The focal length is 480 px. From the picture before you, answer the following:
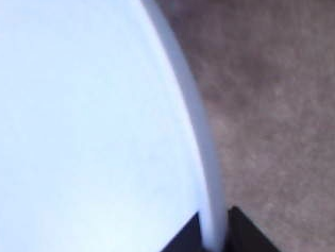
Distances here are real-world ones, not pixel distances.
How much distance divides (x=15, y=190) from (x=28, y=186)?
10mm

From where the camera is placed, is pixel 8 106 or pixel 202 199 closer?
pixel 202 199

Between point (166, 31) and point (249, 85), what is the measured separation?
14.3 cm

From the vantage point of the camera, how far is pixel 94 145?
0.504ft

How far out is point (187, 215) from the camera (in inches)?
4.96

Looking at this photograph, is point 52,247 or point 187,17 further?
point 187,17

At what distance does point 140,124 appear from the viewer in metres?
0.14

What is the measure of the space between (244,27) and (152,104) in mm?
123

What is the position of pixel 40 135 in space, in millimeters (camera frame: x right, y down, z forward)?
(-44, 3, 175)

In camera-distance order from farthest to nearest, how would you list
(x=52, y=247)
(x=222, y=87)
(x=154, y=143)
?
(x=222, y=87), (x=52, y=247), (x=154, y=143)

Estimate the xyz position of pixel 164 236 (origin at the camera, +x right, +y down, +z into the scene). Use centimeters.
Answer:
(-0.1, 3.1, 13.6)

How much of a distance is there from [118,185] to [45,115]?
41 millimetres

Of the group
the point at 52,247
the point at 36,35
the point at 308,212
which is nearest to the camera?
the point at 36,35

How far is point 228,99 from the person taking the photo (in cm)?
23.9

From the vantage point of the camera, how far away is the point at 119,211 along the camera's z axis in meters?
0.15

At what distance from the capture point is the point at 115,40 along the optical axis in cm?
13.4

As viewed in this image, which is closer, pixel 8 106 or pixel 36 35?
pixel 36 35

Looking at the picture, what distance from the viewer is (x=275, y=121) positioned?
8.94 inches

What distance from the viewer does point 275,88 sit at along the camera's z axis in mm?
228

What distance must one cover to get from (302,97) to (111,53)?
0.12 meters

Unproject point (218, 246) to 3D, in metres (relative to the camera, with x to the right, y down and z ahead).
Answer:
(0.010, 0.024, 0.097)

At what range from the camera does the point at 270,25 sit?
23.0cm

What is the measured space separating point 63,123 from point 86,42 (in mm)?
33
